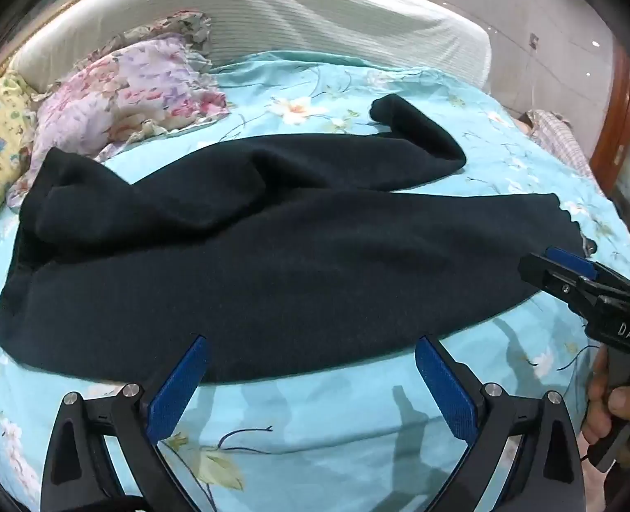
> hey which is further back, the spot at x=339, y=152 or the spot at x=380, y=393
spot at x=339, y=152
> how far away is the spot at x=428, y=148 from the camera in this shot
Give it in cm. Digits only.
27.9
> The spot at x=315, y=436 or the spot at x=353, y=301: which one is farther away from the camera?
spot at x=353, y=301
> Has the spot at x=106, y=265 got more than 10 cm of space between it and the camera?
yes
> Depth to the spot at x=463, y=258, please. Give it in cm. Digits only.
17.0
